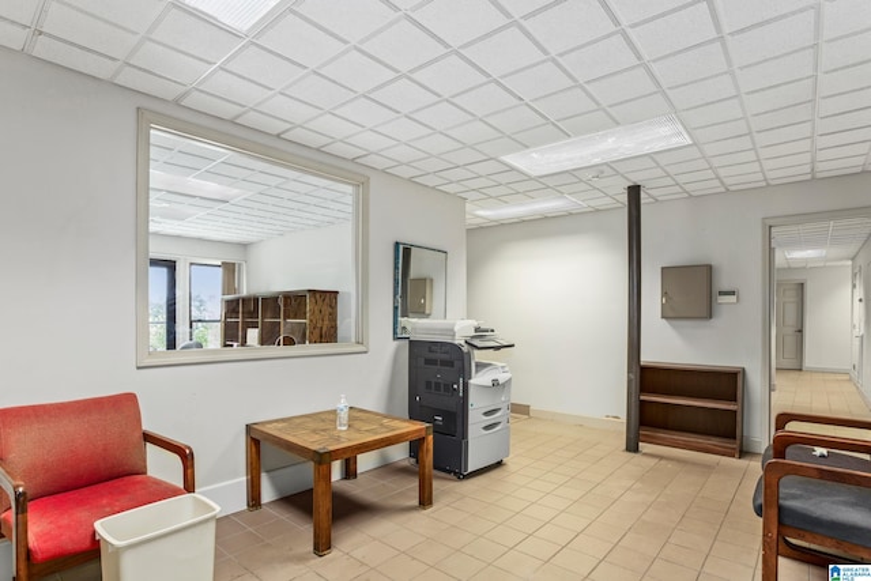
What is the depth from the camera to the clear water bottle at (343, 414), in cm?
330.9
